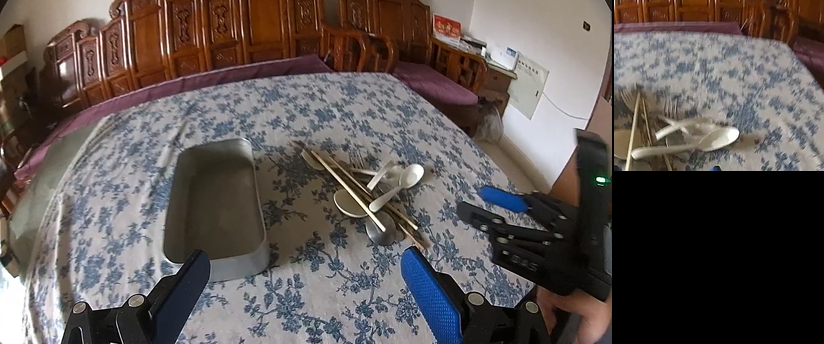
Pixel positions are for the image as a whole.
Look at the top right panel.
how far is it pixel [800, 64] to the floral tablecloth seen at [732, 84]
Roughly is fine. 29 centimeters.
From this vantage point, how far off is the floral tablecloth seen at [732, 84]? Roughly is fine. 44 centimeters.
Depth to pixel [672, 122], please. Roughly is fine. 31 centimeters.
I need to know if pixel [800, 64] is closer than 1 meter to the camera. Yep.
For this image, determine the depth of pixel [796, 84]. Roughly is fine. 49 centimeters.
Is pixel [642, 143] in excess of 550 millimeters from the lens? Nope.
